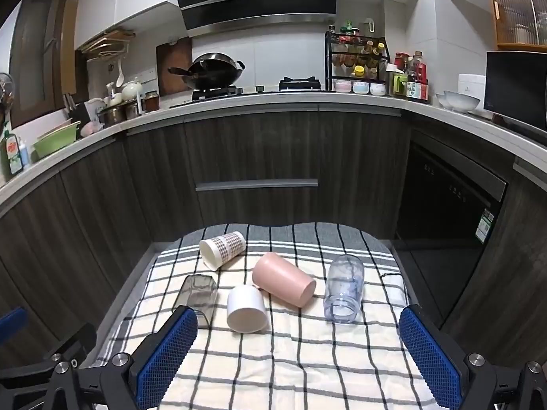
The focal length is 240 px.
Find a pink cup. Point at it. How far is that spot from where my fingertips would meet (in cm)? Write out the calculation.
Where the fingertips would meet: pixel (300, 304), depth: about 12.9 cm
Pink cup: pixel (275, 275), depth: about 43.9 cm
Forward = object depth - fingertip depth = 43.9 - 12.9 = 31.0 cm
Right of the fingertips: about -4.2 cm
Down from the fingertips: about 3.2 cm
Straight-line distance = sqrt(forward^2 + right^2 + down^2) = sqrt(31.0^2 + (-4.2)^2 + 3.2^2) = 31.4 cm
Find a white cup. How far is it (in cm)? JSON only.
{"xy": [247, 316], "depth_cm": 37.7}
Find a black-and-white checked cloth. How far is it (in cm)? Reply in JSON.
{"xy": [306, 397], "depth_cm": 30.1}
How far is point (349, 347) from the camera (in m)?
0.371
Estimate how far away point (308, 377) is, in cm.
33.0
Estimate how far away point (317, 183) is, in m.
1.098
